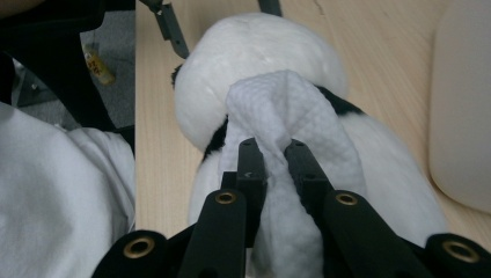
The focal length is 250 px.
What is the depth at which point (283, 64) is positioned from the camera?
0.163m

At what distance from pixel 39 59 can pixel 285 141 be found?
42.8 centimetres

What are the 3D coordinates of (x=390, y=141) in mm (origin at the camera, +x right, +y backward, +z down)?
(69, -119, 1)

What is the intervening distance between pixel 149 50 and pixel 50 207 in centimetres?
22.4

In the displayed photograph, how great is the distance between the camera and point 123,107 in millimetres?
1137

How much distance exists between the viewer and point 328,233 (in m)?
0.063

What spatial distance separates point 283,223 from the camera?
0.072m

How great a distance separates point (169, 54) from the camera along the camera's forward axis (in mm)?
332

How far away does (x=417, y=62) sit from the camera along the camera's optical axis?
0.973 feet

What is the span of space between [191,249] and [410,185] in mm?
88

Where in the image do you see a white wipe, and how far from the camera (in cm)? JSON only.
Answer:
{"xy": [278, 109], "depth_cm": 12.2}

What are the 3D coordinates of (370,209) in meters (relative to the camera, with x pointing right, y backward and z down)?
(0.032, -0.065, 0.018)

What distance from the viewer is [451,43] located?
252 millimetres

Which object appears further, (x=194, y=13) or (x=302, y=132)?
(x=194, y=13)

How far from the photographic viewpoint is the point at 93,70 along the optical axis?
112.1 centimetres

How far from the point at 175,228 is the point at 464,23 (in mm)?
330

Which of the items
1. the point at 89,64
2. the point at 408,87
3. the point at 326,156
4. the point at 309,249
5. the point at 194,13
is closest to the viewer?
the point at 309,249

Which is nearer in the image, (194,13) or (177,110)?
(177,110)
